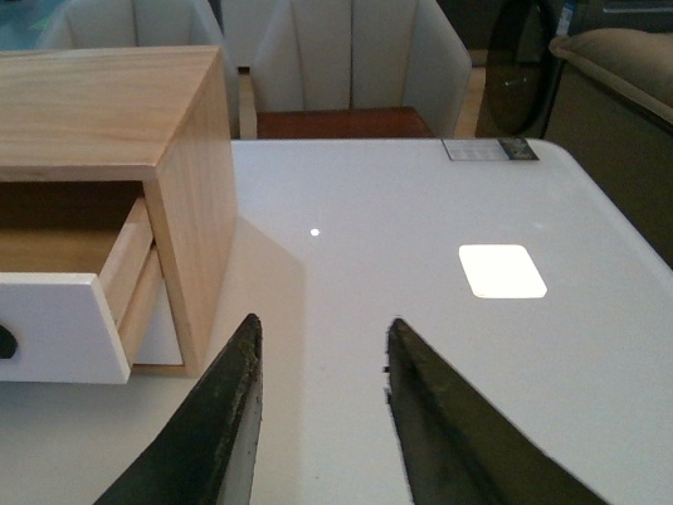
left or right from the fingertips to the drawer at pixel <6, 321> ... left
forward distance from the fingertips along the gripper's axis to the drawer at pixel <6, 321> ... 4.8 in
